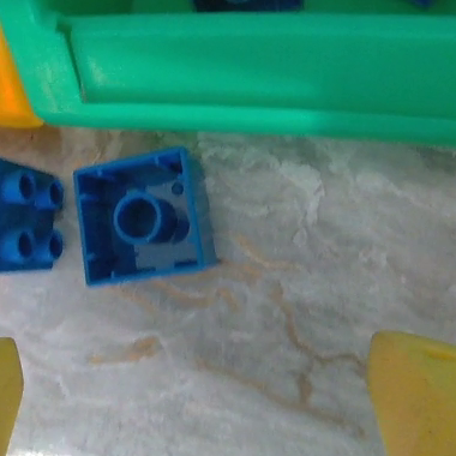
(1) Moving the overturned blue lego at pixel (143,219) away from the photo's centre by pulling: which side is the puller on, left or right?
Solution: left
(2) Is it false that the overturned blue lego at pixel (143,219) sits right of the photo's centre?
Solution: yes
